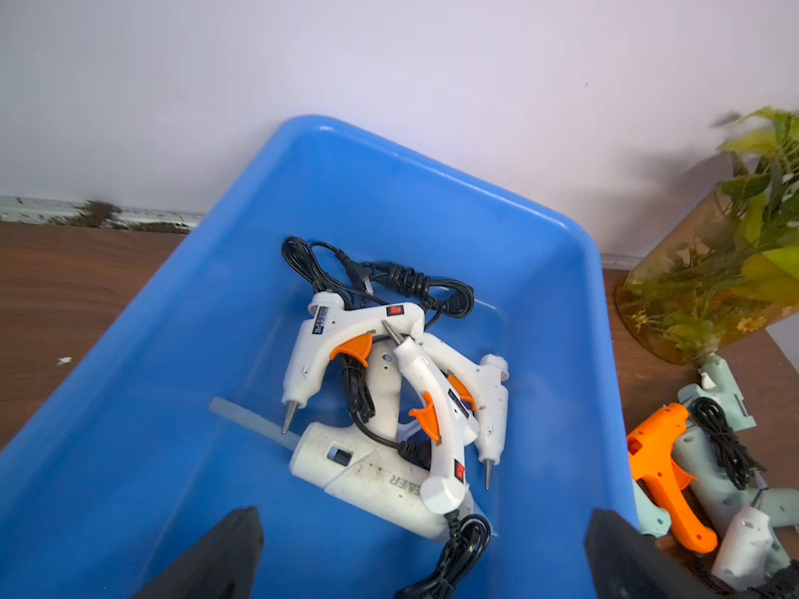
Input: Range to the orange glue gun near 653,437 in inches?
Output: 14.0 inches, roughly.
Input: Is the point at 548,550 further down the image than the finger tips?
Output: Yes.
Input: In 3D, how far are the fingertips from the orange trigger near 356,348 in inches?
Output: About 7.8 inches from the orange trigger near 356,348.
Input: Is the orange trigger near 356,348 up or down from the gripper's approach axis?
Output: In the gripper's frame, the vertical direction toward the orange trigger near 356,348 is down.
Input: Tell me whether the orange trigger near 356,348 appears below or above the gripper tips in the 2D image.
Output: In the 2D image, the orange trigger near 356,348 is above the gripper tips.
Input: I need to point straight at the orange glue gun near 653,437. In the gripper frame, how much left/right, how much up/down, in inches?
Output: The gripper should go 9.6 inches to the right and 6.8 inches down.
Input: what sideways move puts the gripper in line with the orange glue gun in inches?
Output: Roughly 9.6 inches to the right.
